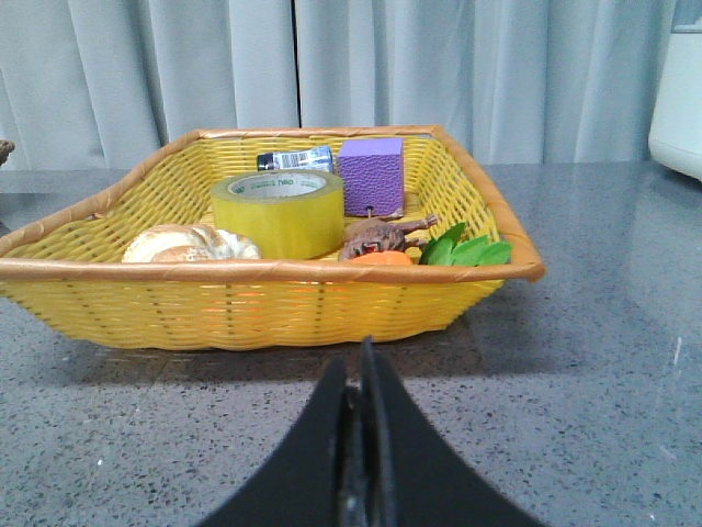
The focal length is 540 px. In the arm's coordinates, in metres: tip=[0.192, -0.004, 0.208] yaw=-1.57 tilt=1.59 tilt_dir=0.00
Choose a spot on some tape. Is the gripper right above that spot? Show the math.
Tape: pixel (276, 212)
Spot straight below the gripper: below the image
Offset right in the image: about -0.060 m
Offset up in the image: about 0.292 m
Image right, in the arm's axes = (cos(yaw), sin(yaw)) = (cos(-1.57), sin(-1.57)) = (0.001, -1.000)
Image up, in the arm's axes = (-sin(yaw), cos(yaw)) = (1.000, 0.001)
Move = offset right * image right + offset up * image up = -0.060 * (0.001, -1.000) + 0.292 * (1.000, 0.001) = (0.292, 0.060) m
Goal = tip + move = (0.192, -0.004) + (0.292, 0.060) = (0.484, 0.056) m
Distance to move = sqrt(0.292^2 + 0.060^2) = 0.298 m
Lined up (within 0.02 m)? 0.298 >= 0.02, so no
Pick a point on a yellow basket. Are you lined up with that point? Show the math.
Yellow basket: pixel (264, 302)
Spot straight below the gripper: below the image
Offset right in the image: about -0.047 m
Offset up in the image: about 0.144 m
Image right, in the arm's axes = (cos(yaw), sin(yaw)) = (cos(-1.57), sin(-1.57)) = (0.001, -1.000)
Image up, in the arm's axes = (-sin(yaw), cos(yaw)) = (1.000, 0.001)
Move = offset right * image right + offset up * image up = -0.047 * (0.001, -1.000) + 0.144 * (1.000, 0.001) = (0.144, 0.047) m
Goal = tip + move = (0.192, -0.004) + (0.144, 0.047) = (0.336, 0.043) m
Distance to move = sqrt(0.144^2 + 0.047^2) = 0.151 m
Lined up (within 0.02 m)? 0.151 >= 0.02, so no
